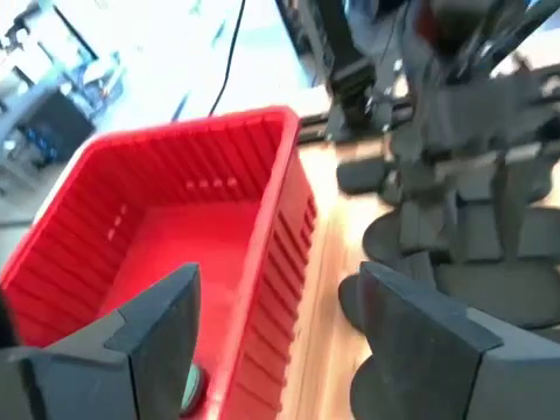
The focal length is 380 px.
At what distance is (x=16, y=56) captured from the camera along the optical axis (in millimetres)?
3182

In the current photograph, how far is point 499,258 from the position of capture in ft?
1.603

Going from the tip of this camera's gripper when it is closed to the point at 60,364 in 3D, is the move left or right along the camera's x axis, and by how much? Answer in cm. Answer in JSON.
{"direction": "left", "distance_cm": 2.4}

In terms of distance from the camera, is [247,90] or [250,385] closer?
[250,385]

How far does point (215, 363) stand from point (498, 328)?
559 mm

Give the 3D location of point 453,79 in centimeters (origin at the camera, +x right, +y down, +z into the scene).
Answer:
(12.1, -9.2, 27.7)

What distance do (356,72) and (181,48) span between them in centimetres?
367.4

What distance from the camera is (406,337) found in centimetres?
8.2

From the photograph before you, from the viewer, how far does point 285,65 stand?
276.3 centimetres

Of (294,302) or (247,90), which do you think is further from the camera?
(247,90)

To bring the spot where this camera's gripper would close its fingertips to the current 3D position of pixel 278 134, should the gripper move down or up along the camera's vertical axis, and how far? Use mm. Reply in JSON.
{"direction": "up", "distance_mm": 136}

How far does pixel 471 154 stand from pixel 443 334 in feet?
0.821

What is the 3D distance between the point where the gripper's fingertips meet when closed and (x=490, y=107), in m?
0.218

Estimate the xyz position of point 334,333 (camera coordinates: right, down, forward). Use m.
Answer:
(0.075, 0.173, 0.537)

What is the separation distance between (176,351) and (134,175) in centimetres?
73.3

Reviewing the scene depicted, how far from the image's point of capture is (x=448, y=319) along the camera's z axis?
0.236ft

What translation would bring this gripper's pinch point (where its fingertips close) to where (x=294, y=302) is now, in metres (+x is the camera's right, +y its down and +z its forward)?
(0.020, 0.118, 0.454)

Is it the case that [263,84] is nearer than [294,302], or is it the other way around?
[294,302]

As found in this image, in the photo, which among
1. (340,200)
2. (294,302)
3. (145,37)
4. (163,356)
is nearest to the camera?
(163,356)

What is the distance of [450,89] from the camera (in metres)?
0.272

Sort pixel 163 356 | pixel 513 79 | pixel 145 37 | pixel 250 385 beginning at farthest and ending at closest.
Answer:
pixel 145 37 > pixel 250 385 > pixel 513 79 > pixel 163 356

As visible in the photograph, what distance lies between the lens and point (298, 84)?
2.543 metres

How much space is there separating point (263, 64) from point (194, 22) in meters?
1.737

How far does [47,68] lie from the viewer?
3.678 meters

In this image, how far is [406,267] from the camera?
49.3 cm

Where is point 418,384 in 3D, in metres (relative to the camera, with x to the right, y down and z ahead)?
(0.028, 0.035, 0.078)

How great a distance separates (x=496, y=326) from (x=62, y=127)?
3.801 meters
